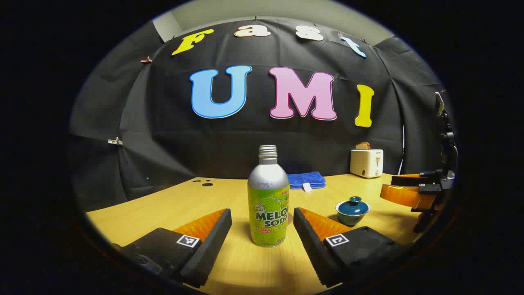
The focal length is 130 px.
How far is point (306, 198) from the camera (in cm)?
40.7
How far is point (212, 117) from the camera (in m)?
0.582
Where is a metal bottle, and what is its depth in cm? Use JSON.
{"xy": [268, 196], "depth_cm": 16.5}
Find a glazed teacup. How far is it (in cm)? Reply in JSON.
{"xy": [352, 211], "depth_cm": 18.9}
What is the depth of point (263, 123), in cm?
60.5
